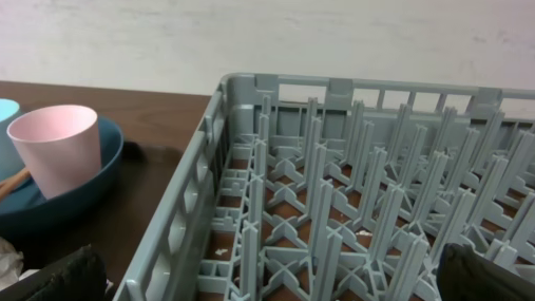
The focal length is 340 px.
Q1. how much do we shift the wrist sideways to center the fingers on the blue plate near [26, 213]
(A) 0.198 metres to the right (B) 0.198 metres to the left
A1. B

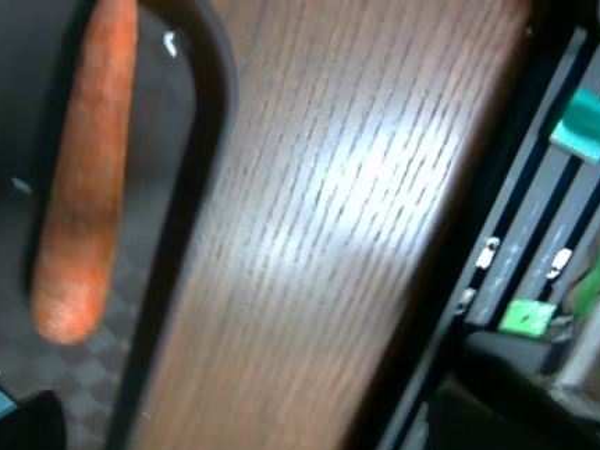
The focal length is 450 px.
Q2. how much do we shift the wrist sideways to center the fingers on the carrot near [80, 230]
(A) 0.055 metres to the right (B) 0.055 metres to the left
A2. B

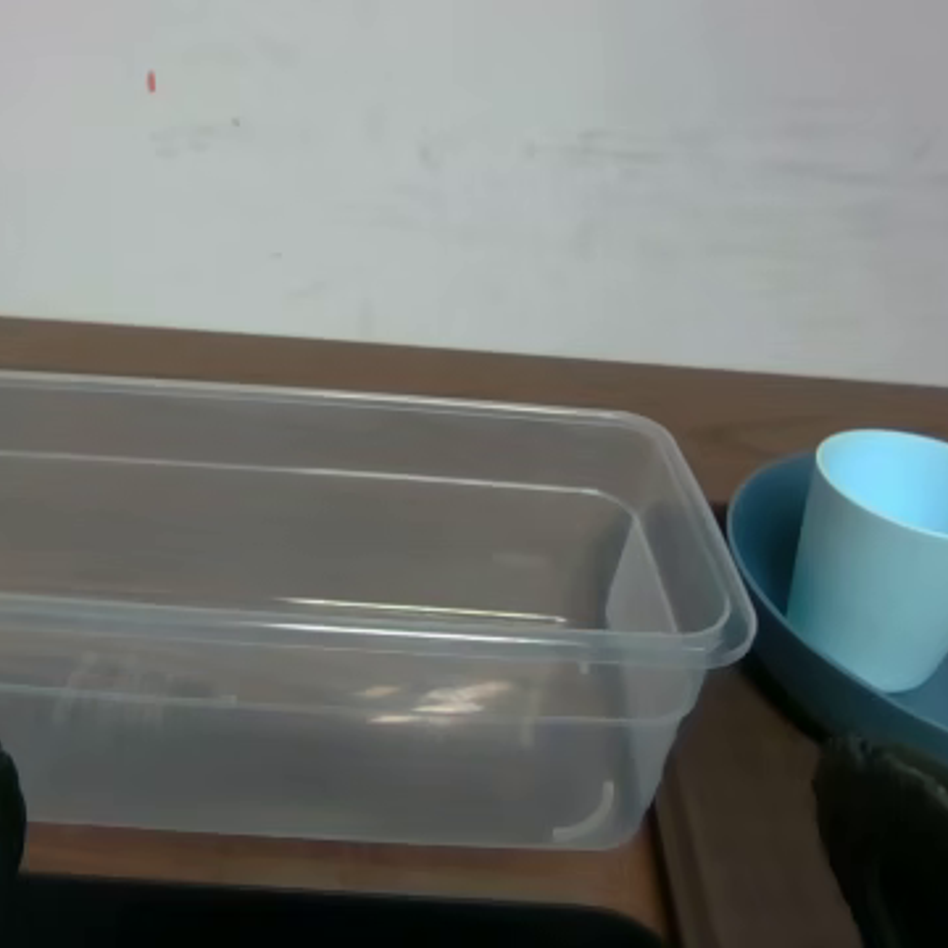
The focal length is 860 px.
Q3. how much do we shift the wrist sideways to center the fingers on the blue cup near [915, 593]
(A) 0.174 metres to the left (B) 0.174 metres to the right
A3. B

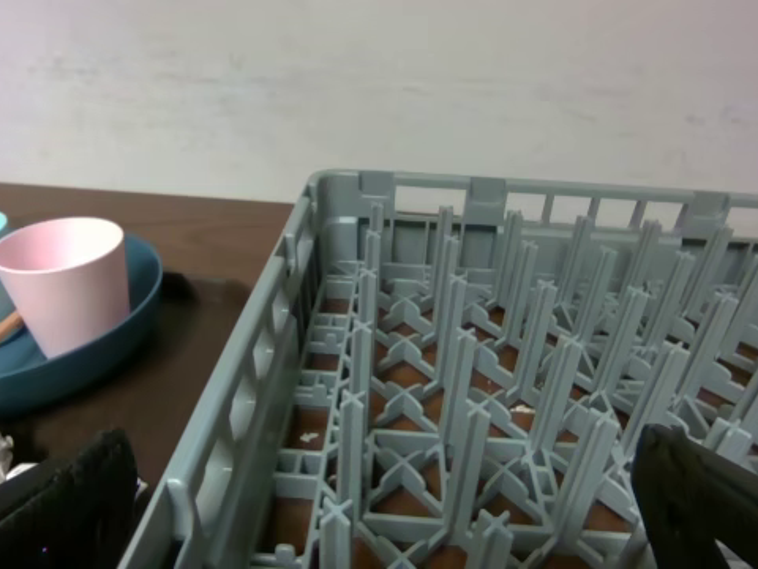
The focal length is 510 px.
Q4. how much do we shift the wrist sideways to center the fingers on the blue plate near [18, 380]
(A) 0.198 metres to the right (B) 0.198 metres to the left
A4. B

